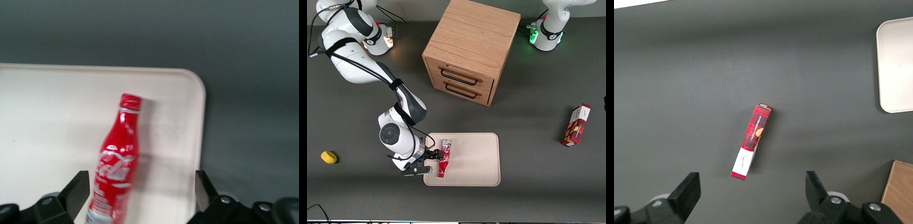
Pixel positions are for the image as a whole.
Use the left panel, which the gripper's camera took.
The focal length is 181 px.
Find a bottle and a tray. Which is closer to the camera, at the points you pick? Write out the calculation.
Bottle: pixel (116, 161), depth ≈ 22.1 cm
Tray: pixel (46, 116), depth ≈ 30.0 cm
Depths: 22.1 < 30.0
Answer: bottle
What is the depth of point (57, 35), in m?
0.301
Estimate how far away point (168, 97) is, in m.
0.263
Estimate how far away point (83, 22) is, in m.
0.292
